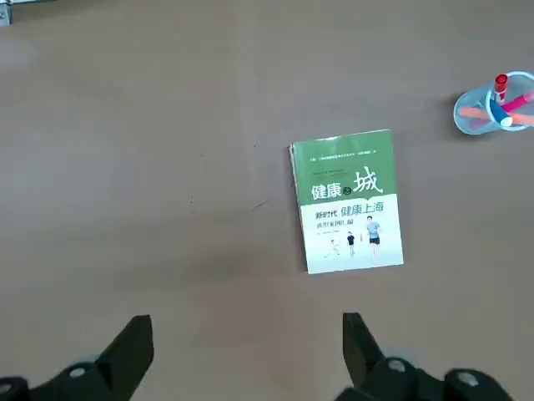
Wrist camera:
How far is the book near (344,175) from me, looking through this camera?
57.1 cm
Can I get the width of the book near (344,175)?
17.3 cm
